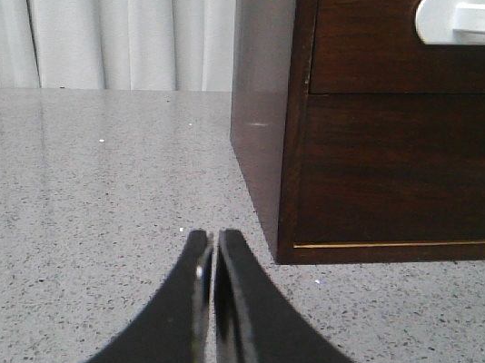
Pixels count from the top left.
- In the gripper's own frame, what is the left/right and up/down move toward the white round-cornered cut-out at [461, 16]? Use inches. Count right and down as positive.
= [5.4, -1.8]
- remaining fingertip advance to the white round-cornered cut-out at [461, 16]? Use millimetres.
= 155
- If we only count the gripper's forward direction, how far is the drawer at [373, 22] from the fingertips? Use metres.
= 0.162
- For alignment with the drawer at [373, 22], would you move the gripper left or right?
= right
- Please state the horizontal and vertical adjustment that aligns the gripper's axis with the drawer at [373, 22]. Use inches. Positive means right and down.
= [3.6, -1.7]
